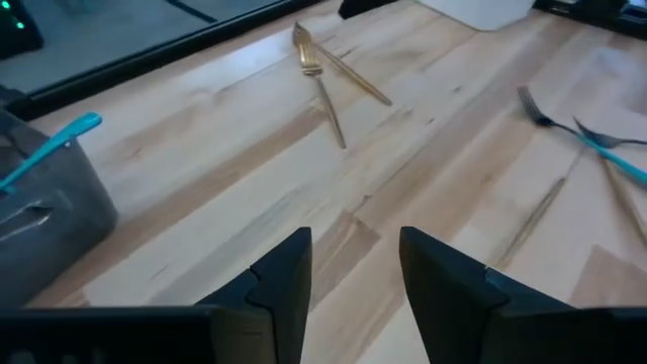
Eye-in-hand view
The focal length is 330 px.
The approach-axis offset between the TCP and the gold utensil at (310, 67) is 0.362 m.
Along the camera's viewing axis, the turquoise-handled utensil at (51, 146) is 0.212 m out.
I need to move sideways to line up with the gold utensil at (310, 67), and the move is 0.032 m to the left.
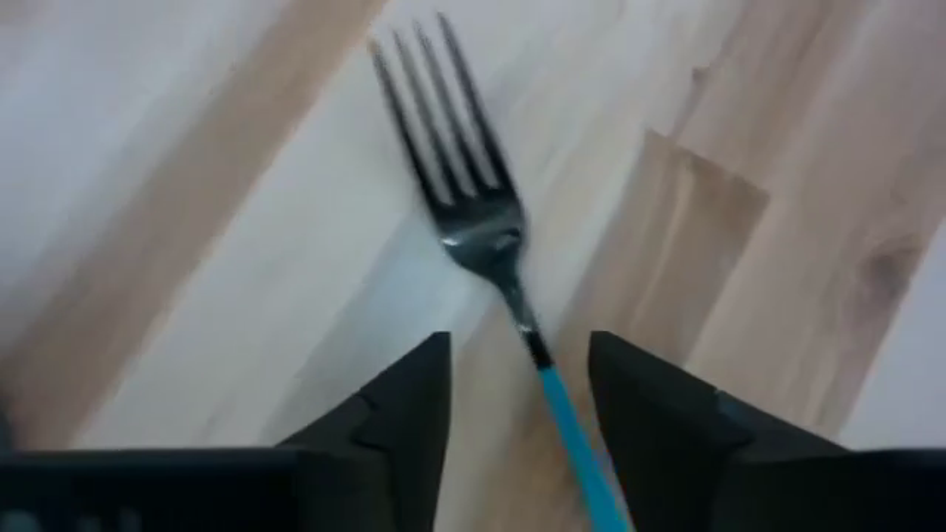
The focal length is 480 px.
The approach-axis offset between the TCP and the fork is 0.040 m.
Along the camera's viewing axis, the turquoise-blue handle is 0.126 m out.
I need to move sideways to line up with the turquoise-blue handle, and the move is 0.022 m to the right.
